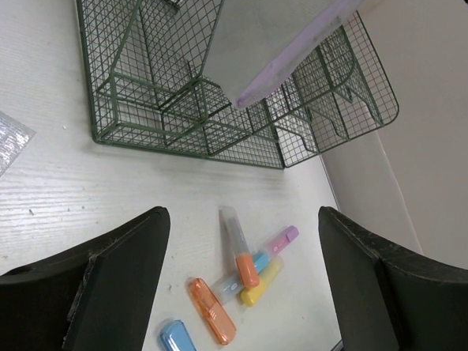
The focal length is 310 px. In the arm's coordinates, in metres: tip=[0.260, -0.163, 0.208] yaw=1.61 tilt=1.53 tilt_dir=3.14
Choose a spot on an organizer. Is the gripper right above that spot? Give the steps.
Organizer: pixel (146, 35)
Spot straight below the gripper: (65, 291)
Offset right in the picture ≈ -0.016 m, after correcting for the viewing angle (in raw pixels, the point is right of the landing spot)
Offset up in the picture ≈ 0.363 m
Picture right, in the arm's axes = (cos(yaw), sin(yaw)) = (cos(1.61), sin(1.61)) = (-0.039, 0.999)
Picture up, in the arm's axes = (-sin(yaw), cos(yaw)) = (-0.999, -0.039)
Move = offset right * picture right + offset up * picture up = -0.016 * (-0.039, 0.999) + 0.363 * (-0.999, -0.039) = (-0.362, -0.030) m
Target = tip + move = (0.260, -0.163) + (-0.362, -0.030) = (-0.102, -0.193) m
Length of the move = sqrt((-0.362)^2 + (-0.030)^2) = 0.363 m
Lined up (within 0.02 m)? 0.363 >= 0.02, so no
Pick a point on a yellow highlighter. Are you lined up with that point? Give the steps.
Yellow highlighter: pixel (249, 296)
Spot straight below the gripper: (65, 291)
Offset right in the picture ≈ 0.221 m
Offset up in the picture ≈ 0.037 m
Picture right, in the arm's axes = (cos(yaw), sin(yaw)) = (cos(1.61), sin(1.61)) = (-0.039, 0.999)
Picture up, in the arm's axes = (-sin(yaw), cos(yaw)) = (-0.999, -0.039)
Move = offset right * picture right + offset up * picture up = 0.221 * (-0.039, 0.999) + 0.037 * (-0.999, -0.039) = (-0.046, 0.219) m
Target = tip + move = (0.260, -0.163) + (-0.046, 0.219) = (0.214, 0.056) m
Length of the move = sqrt((-0.046)^2 + 0.219^2) = 0.224 m
Lined up (within 0.02 m)? 0.224 >= 0.02, so no
